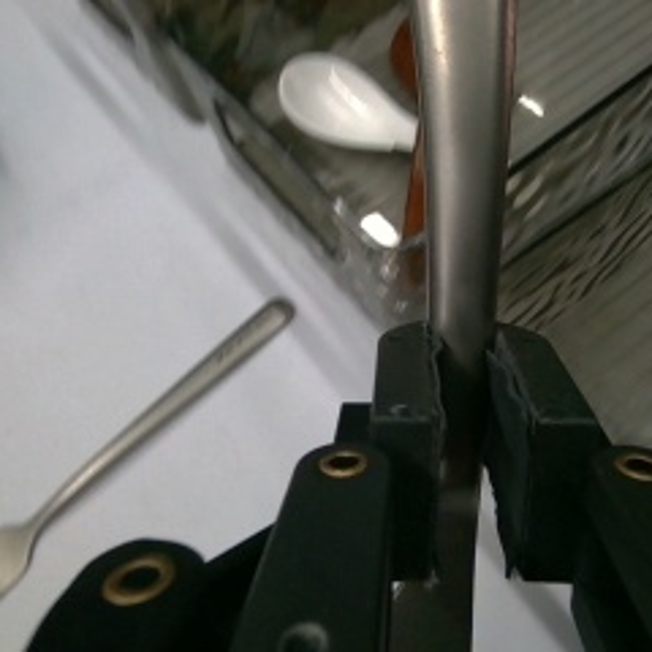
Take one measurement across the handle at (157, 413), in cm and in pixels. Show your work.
Physical span ≈ 12.6 cm
Edge pixels: (31, 520), (287, 305)
Apparent span = √((287 - 31)² + (520 - 305)²) = 334 px
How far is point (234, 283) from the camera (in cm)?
26.1
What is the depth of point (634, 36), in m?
0.307
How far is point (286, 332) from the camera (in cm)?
24.7
